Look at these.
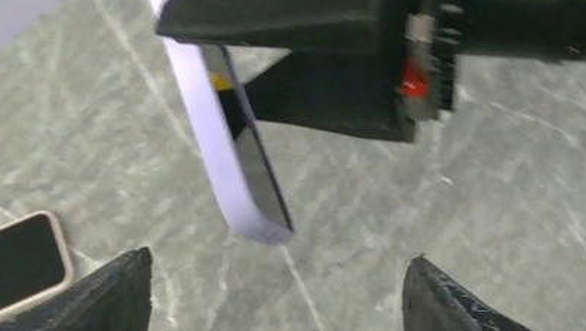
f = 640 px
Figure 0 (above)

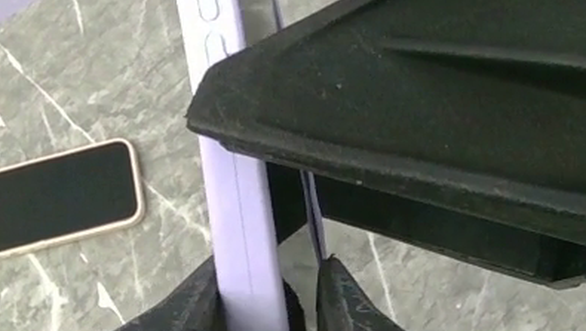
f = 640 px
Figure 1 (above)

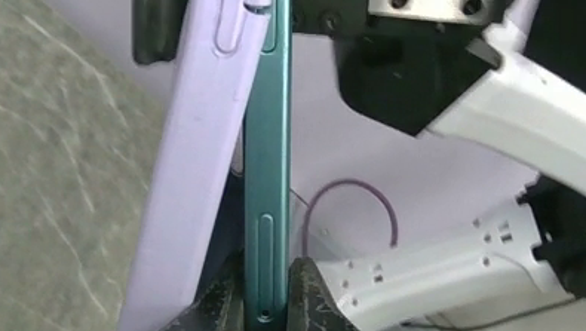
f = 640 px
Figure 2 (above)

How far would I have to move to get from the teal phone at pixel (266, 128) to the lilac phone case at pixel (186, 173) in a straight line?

0.6 inches

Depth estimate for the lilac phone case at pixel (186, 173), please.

4.2 inches

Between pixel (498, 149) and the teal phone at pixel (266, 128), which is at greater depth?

Pixel (498, 149)

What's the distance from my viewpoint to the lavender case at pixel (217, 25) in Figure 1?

5.0 inches

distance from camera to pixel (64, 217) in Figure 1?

20.3 inches

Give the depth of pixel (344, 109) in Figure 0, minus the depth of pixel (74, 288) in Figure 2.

-10.9 inches

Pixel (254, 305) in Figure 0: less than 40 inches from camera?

Yes

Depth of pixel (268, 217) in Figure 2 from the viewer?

4.3 inches

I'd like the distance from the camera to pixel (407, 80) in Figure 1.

4.3 inches

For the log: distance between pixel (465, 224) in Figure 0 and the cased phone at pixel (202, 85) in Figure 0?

14.7 inches

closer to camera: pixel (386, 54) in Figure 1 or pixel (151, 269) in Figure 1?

Pixel (386, 54) in Figure 1

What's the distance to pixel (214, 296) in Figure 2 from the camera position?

4.4 inches

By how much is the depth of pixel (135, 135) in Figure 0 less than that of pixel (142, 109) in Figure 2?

5.7 inches

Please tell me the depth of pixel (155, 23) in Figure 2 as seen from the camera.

4.1 inches

